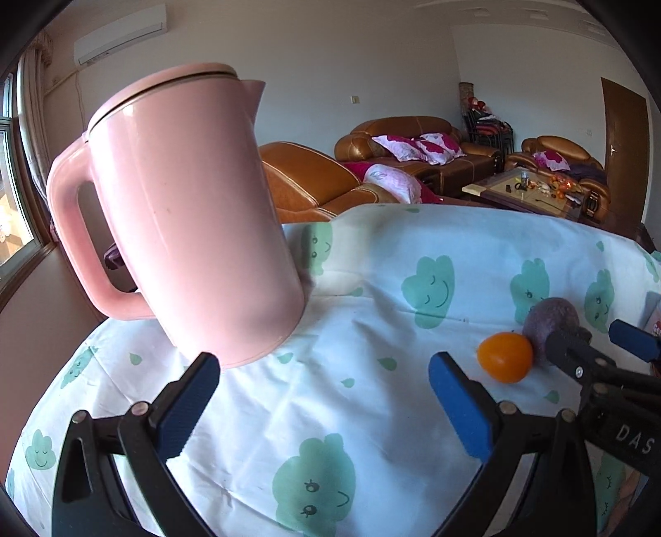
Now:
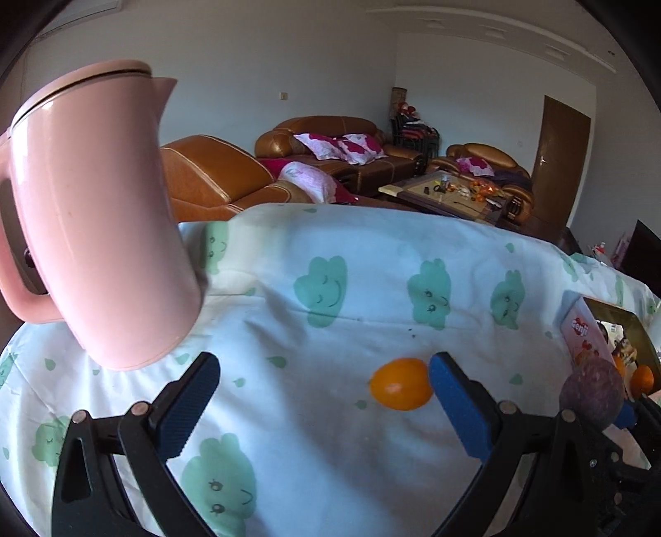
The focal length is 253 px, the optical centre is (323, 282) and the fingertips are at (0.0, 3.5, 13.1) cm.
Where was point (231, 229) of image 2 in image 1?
[334, 230]
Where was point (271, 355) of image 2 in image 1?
[380, 356]
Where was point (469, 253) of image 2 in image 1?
[564, 252]
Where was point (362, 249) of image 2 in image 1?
[467, 248]
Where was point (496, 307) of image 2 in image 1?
[589, 309]
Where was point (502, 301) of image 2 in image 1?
[594, 303]
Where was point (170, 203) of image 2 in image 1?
[275, 204]
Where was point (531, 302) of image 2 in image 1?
[618, 304]
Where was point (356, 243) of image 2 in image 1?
[461, 243]
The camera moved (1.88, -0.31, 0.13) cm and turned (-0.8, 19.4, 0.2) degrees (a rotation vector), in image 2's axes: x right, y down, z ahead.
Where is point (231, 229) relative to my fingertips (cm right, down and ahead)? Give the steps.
Match in image 1: (334, 230)
Lens distortion: too large to triangulate
Estimated depth ≈ 22.7 cm
Right of the camera ≈ -8.7 cm
Down from the camera ≈ -5.1 cm
Offset = (right, down, depth) − fingertips = (-8.7, -5.1, 22.7) − (0.0, 3.5, 13.1) = (-8.7, -8.6, 9.6) cm
Would closing now pinch that exact spot? no
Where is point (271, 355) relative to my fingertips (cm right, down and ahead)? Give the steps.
Match in image 1: (380, 356)
Lens distortion: too large to triangulate
Estimated depth ≈ 17.0 cm
Right of the camera ≈ -3.6 cm
Down from the camera ≈ 5.1 cm
Offset = (right, down, depth) − fingertips = (-3.6, 5.1, 17.0) − (0.0, 3.5, 13.1) = (-3.6, 1.6, 3.9) cm
Would closing now pinch that exact spot? no
